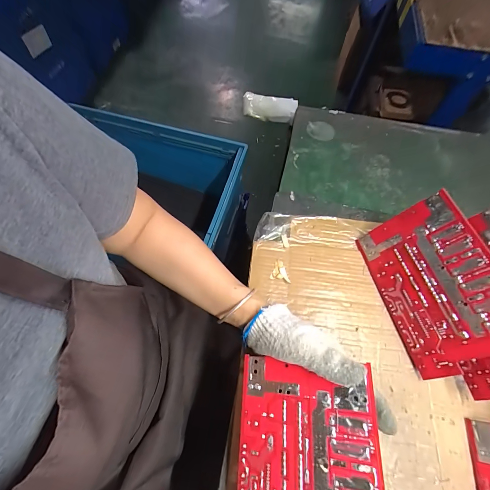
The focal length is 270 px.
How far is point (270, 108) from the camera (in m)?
0.741
